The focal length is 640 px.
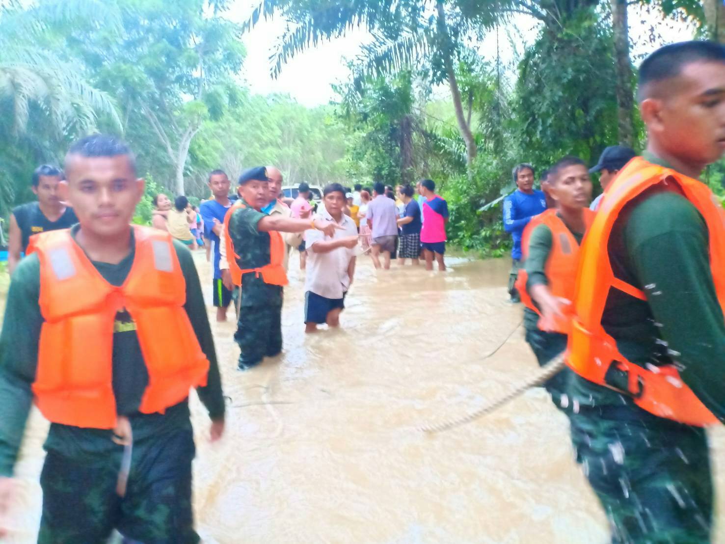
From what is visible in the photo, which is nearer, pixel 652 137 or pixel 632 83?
pixel 652 137

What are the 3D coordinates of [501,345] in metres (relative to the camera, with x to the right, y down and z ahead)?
(1.24, 0.66, 5.74)

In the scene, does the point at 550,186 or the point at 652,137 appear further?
the point at 550,186

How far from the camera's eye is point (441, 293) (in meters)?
9.75

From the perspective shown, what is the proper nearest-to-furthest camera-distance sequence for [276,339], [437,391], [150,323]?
[150,323] → [437,391] → [276,339]

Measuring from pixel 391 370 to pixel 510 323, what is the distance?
2274 mm

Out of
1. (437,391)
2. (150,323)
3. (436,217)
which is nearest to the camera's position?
(150,323)

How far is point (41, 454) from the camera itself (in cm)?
420

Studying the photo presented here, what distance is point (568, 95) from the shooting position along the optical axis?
31.3ft

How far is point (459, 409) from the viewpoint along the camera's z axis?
470 cm

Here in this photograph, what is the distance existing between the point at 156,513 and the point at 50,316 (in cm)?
67

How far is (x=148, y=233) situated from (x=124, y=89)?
29.0m

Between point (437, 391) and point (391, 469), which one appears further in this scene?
point (437, 391)

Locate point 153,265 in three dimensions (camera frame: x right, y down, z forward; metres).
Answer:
(-0.66, -0.02, 2.02)

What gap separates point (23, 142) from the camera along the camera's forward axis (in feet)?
60.3

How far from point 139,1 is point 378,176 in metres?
14.8

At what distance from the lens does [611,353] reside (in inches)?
67.4

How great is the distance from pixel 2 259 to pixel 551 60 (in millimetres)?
13971

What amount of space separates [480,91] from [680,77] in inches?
572

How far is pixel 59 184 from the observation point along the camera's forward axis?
2076 mm

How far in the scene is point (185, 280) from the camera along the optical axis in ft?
7.09

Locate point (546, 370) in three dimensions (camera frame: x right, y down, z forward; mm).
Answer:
(665, 355, 2312)

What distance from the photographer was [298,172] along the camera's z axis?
55406 millimetres
